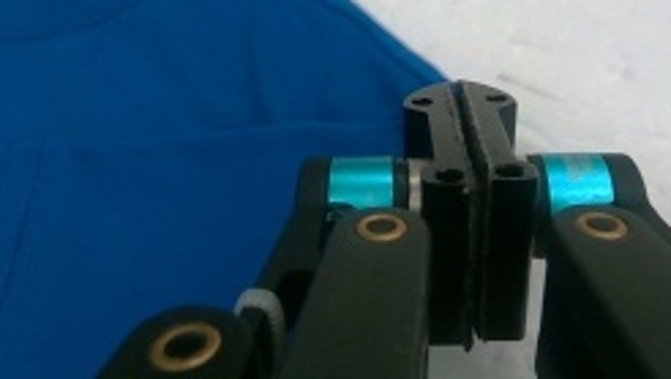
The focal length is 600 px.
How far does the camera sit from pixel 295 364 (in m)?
0.053

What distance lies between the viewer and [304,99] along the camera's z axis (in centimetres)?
12.8

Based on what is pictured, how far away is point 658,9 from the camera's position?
0.127 meters

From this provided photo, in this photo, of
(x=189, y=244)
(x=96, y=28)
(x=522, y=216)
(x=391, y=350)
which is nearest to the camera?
(x=391, y=350)

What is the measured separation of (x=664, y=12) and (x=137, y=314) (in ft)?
0.422

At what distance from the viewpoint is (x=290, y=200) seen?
0.383 ft

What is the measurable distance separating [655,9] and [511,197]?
0.267ft

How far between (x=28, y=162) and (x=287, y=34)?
0.063 m

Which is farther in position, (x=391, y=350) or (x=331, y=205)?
(x=331, y=205)

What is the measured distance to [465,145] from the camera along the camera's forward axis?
0.092 meters

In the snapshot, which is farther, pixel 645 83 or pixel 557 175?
pixel 645 83

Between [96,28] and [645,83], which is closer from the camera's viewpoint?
[645,83]

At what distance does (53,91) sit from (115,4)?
27 mm

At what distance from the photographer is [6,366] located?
0.116 metres

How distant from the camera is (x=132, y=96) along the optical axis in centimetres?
13.8

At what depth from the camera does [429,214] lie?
83 mm

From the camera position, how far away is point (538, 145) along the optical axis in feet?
0.389

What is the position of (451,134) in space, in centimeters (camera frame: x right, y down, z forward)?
(1.8, -0.9, 9.2)

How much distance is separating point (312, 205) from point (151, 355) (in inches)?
1.40

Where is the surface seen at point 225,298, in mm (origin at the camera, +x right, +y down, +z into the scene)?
(-19, 19, 107)

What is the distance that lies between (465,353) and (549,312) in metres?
0.028

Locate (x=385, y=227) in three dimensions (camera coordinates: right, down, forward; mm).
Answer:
(6, 5, 74)

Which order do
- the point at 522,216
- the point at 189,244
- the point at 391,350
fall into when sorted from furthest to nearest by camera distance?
1. the point at 189,244
2. the point at 522,216
3. the point at 391,350
